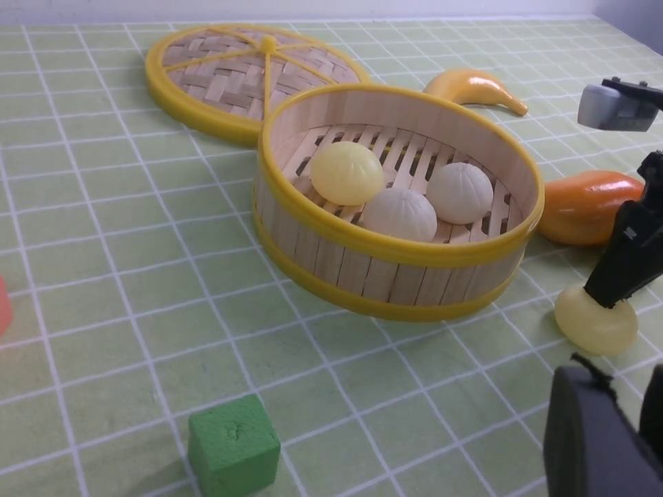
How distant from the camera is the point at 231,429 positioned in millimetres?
306

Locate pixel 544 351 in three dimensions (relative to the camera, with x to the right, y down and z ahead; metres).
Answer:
(0.149, 0.072, 0.425)

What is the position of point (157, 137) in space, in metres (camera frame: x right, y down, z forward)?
(-0.146, -0.094, 0.542)

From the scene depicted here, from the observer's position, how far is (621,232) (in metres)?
0.39

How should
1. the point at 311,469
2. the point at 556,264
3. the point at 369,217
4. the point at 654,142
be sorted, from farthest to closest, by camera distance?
the point at 654,142 → the point at 556,264 → the point at 369,217 → the point at 311,469

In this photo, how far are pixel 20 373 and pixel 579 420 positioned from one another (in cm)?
33.3

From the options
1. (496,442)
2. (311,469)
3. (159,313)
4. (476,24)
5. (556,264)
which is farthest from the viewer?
(476,24)

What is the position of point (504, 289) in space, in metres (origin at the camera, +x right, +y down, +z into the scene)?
(0.130, 0.031, 0.461)

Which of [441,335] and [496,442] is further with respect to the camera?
[441,335]

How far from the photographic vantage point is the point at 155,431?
1.103ft

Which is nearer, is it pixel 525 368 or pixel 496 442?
pixel 496 442

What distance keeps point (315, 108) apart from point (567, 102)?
1.275ft

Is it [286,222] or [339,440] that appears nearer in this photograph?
[339,440]

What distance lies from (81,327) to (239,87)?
0.940ft

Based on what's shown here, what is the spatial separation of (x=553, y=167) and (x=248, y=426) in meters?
0.45

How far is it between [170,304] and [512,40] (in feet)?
2.27

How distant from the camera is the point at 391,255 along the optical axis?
39.1cm

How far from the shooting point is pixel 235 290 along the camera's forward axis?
42.2 centimetres

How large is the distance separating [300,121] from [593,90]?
235 millimetres

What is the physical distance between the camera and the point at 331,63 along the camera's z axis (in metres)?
0.66

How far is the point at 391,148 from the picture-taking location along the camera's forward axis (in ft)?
1.81

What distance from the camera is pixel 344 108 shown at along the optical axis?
0.55 m

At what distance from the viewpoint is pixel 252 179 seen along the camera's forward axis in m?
0.52
